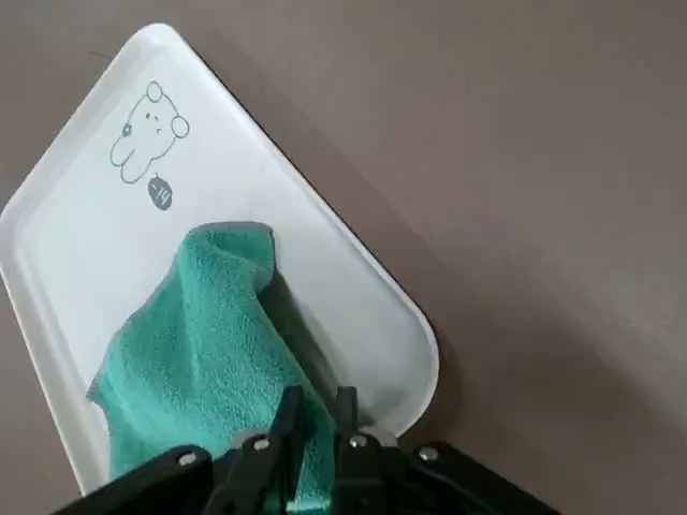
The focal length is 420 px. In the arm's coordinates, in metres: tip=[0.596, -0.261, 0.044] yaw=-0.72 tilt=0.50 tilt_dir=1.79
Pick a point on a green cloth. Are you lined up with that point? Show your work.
Green cloth: at (203, 354)
Going straight down, the gripper lands at: (360, 391)
Gap right in the picture ~ -0.058 m
Gap up in the picture ~ 0.017 m
Picture right, in the arm's axes = (cos(yaw), sin(yaw)) = (cos(-0.72), sin(-0.72)) = (0.752, -0.659)
Picture up, in the arm's axes = (-sin(yaw), cos(yaw)) = (0.659, 0.752)
Move = gap right * picture right + gap up * picture up = -0.058 * (0.752, -0.659) + 0.017 * (0.659, 0.752) = (-0.032, 0.051) m
Goal = tip + move = (0.596, -0.261) + (-0.032, 0.051) = (0.564, -0.210) m
Length of the move = sqrt((-0.032)**2 + 0.051**2) = 0.060 m
Lined up (within 0.02 m)? 0.060 >= 0.02, so no
